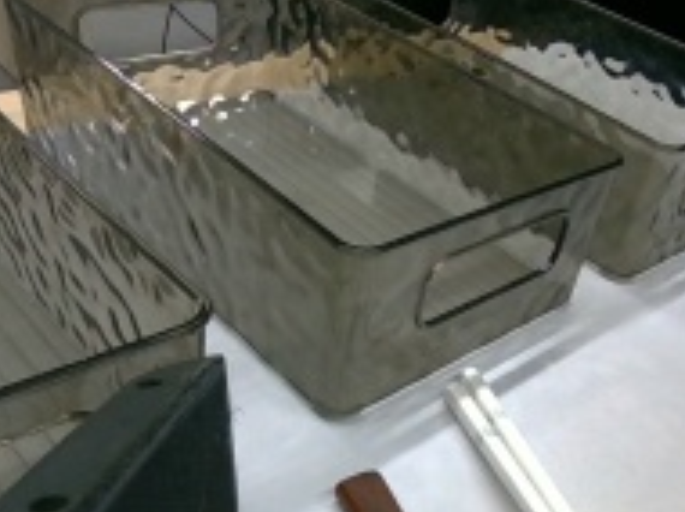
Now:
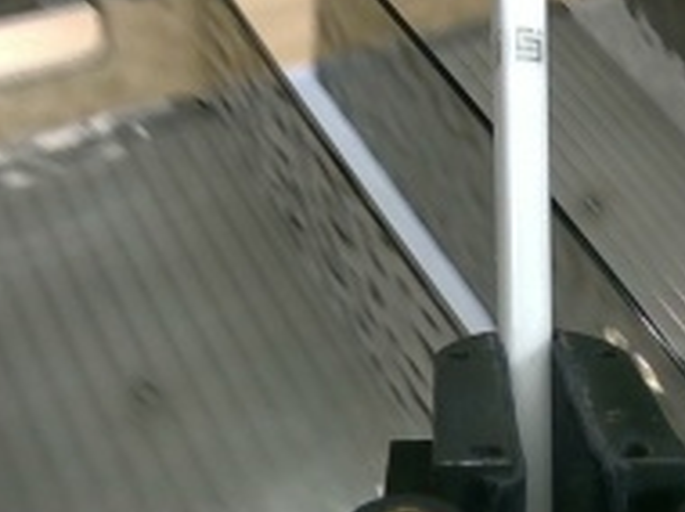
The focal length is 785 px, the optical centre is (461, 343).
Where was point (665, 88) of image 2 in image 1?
[357, 134]
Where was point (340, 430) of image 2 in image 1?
[22, 373]
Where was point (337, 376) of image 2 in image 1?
[23, 335]
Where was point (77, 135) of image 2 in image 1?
out of view
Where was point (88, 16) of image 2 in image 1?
out of view
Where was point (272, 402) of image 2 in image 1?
out of view
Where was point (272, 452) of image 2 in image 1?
out of view
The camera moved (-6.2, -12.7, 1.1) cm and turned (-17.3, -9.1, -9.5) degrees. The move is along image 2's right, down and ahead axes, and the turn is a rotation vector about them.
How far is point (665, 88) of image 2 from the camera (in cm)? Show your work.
Match in image 1: (357, 134)
Lens distortion: small
Corrected for the turn = (357, 134) rotated by (17.3, 9.1, 9.5) degrees = (539, -155)
Parallax in y = -155 - 88 = -243 px
Pixels from centre = -155 - 343 = -498 px
Depth = (focal length * move down - pixels from centre * move ahead) / parallax = (785 * (-12.7) - (-498) * 1.1) / (-243) = (-9969.5 - (-547.8)) / (-243) = -9421.7 / (-243) = 38.8 cm
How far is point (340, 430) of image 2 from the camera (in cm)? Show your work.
Match in image 1: (22, 373)
Lens distortion: small
Corrected for the turn = (22, 373) rotated by (17.3, 9.1, 9.5) degrees = (178, 76)
Parallax in y = 76 - 430 = -354 px
Pixels from centre = 76 - 343 = -267 px
Depth = (focal length * move down - pixels from centre * move ahead) / parallax = (785 * (-12.7) - (-267) * 1.1) / (-354) = (-9969.5 - (-293.7)) / (-354) = -9675.8 / (-354) = 27.3 cm
